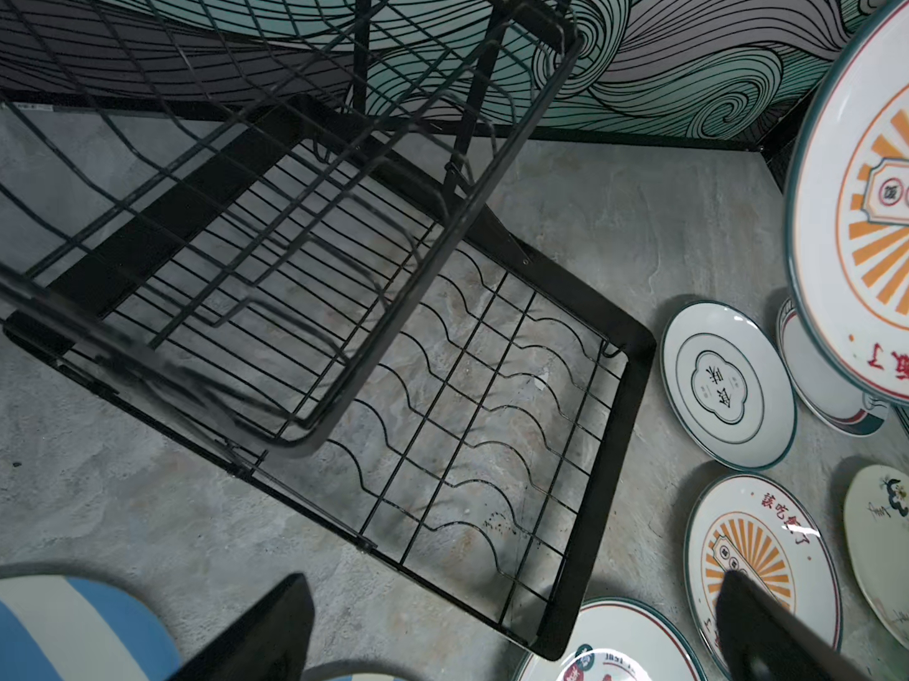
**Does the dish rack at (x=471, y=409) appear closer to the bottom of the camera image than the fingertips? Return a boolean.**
False.

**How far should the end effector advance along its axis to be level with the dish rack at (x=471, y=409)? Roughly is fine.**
0.26 m along the approach axis.

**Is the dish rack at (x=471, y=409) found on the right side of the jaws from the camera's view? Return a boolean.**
false

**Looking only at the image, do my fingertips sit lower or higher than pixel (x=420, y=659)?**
The fingertips are higher in the image.

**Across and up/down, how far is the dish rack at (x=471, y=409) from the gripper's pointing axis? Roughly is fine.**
Move the gripper 0.04 m left and 0.14 m down.

